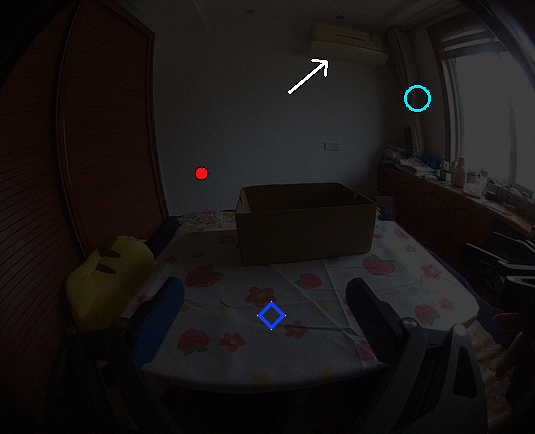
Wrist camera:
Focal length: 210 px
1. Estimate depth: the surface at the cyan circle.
1.398 m
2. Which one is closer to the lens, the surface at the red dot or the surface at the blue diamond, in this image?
the surface at the blue diamond
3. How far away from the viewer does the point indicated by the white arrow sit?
1.634 m
